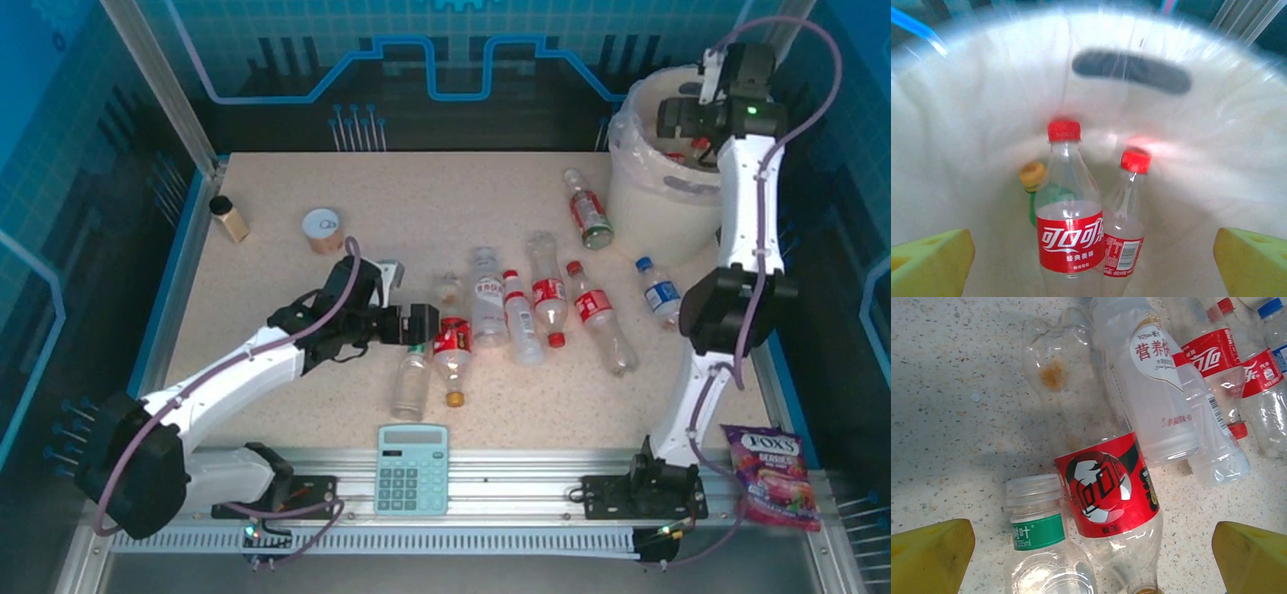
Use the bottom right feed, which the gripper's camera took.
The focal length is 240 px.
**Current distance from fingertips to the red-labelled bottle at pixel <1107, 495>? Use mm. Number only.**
74

